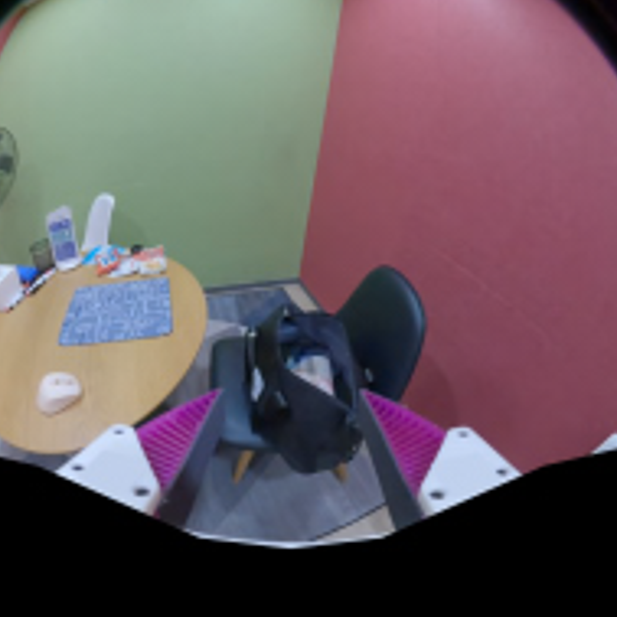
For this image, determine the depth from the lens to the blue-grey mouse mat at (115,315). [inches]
23.0 inches
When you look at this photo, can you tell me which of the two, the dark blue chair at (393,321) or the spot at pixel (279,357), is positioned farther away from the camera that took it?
the dark blue chair at (393,321)
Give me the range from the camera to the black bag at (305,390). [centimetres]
53.4 centimetres
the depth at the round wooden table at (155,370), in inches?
19.5 inches
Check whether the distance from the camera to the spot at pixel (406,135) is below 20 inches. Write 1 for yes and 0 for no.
0
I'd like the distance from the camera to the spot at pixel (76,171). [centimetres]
103.7 centimetres
